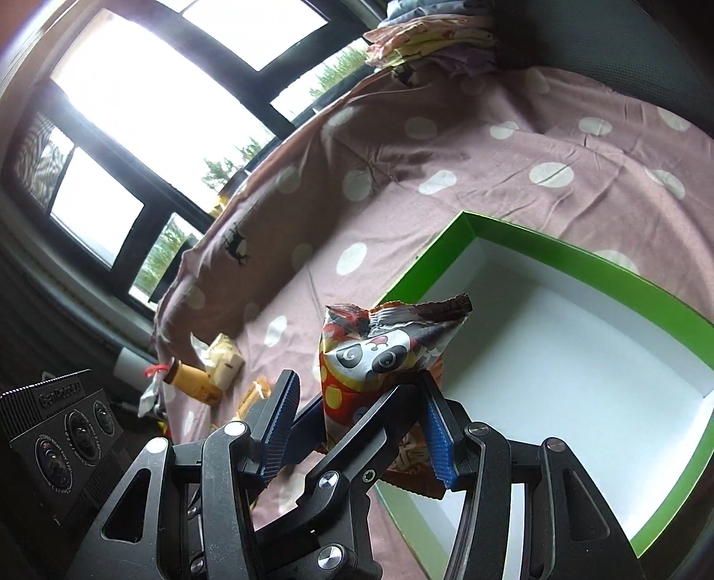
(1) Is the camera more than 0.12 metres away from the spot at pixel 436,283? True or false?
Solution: True
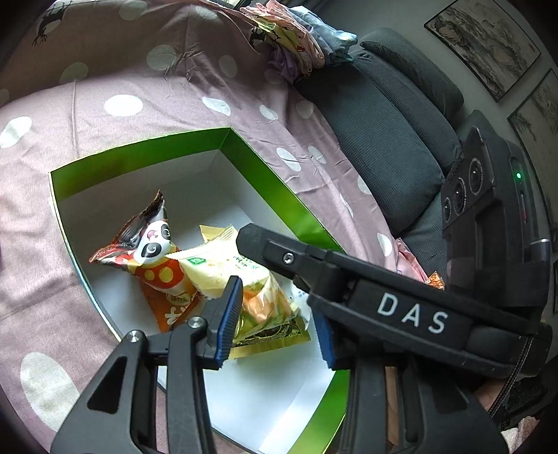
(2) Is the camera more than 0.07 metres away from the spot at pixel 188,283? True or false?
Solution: True
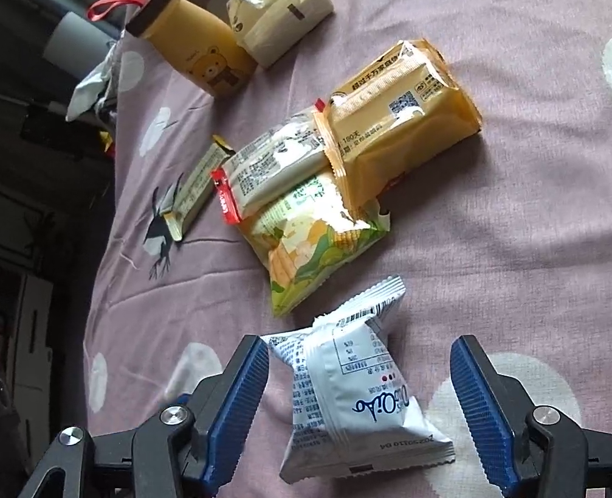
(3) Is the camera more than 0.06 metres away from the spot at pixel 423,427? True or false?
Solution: True
